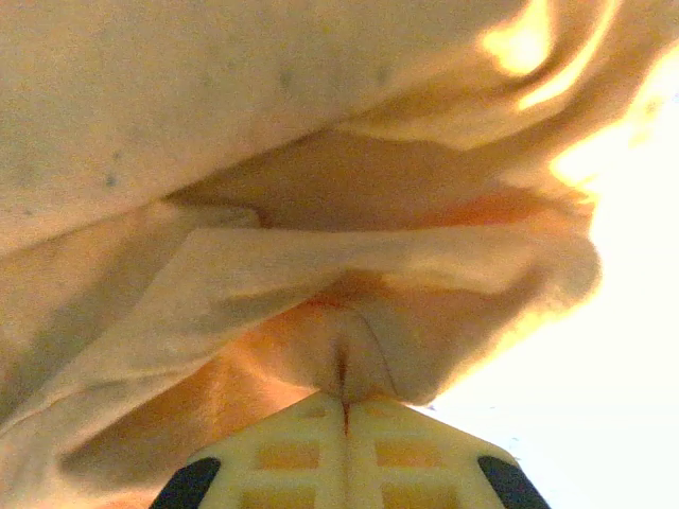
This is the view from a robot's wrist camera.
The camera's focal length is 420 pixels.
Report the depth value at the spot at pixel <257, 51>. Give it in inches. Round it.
4
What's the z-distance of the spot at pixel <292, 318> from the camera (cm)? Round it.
11
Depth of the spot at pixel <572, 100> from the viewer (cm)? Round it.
10
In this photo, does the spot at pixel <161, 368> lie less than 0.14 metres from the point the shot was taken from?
yes
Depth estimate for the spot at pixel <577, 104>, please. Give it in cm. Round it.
10
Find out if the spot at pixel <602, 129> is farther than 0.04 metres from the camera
yes
